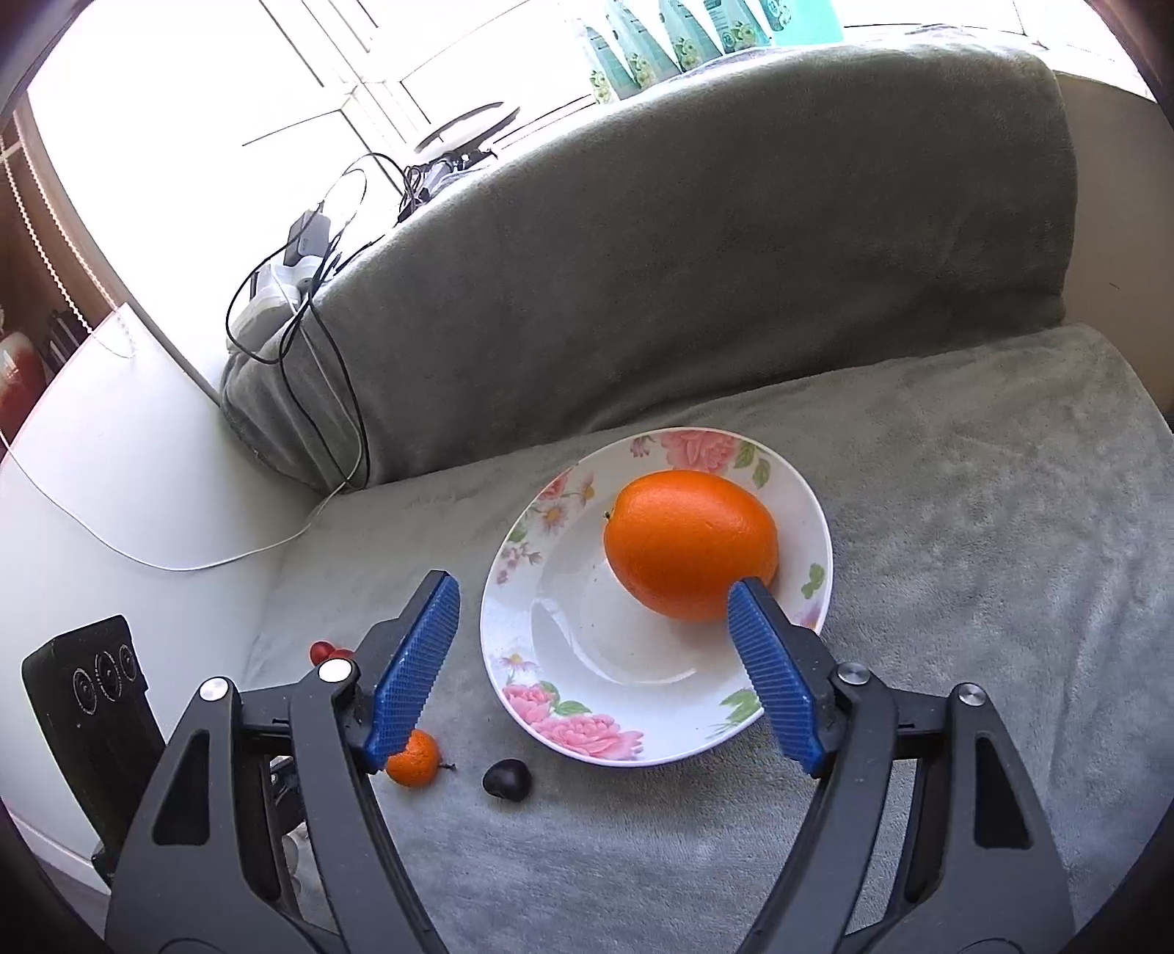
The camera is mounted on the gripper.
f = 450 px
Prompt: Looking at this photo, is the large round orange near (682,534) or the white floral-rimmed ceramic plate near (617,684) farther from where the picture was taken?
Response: the white floral-rimmed ceramic plate

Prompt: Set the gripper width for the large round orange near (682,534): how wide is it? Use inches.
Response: 2.8 inches

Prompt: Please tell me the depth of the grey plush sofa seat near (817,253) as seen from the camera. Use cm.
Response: 22.3 centimeters

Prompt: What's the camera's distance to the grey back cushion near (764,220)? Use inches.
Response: 8.5 inches

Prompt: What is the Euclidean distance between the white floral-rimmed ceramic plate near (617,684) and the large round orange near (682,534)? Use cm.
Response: 9.2 centimeters

